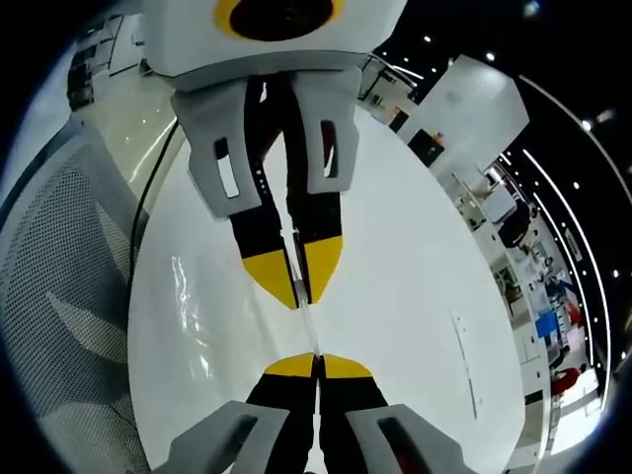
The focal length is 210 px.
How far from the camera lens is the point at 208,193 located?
85mm

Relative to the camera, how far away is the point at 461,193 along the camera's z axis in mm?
1767

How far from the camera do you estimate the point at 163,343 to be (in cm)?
15.5

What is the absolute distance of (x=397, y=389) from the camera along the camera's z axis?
243mm

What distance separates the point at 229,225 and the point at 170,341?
17.2 cm

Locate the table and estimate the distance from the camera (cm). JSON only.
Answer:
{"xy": [415, 296], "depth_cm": 37.2}

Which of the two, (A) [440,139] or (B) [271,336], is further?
(A) [440,139]

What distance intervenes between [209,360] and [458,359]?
1.537 feet

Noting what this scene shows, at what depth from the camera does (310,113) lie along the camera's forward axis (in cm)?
7.4

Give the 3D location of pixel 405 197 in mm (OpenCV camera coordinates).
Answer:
(293, -179, 626)

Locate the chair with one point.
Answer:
(59, 296)

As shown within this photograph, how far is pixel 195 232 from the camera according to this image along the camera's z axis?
0.786 feet

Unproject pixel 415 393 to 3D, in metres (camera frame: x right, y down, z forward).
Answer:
(0.158, 0.228, 0.249)

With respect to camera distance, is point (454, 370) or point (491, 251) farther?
point (491, 251)

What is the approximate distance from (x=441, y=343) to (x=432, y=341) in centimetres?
3.8

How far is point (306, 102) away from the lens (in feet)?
0.232

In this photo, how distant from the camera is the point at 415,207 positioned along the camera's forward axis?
0.620m

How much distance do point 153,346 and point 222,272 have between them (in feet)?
0.405

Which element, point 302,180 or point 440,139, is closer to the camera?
point 302,180
